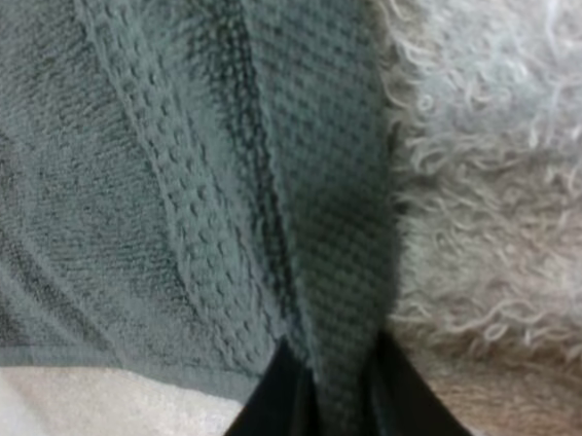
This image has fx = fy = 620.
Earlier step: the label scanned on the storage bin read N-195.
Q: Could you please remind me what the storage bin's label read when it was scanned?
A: The storage bin's label read N-195.
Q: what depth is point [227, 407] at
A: From the lens, point [227, 407] is about 0.187 m away.
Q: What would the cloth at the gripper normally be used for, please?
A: Drying things
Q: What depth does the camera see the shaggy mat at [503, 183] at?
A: The estimated depth of the shaggy mat at [503, 183] from the camera is 0.089 m.
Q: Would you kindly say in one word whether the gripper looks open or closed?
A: Closed
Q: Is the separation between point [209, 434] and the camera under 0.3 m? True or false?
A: True.
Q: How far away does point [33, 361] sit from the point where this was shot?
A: The estimated depth of point [33, 361] from the camera is 0.299 m.
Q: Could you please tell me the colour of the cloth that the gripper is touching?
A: The cloth is a greyish green.
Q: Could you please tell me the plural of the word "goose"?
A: Geese
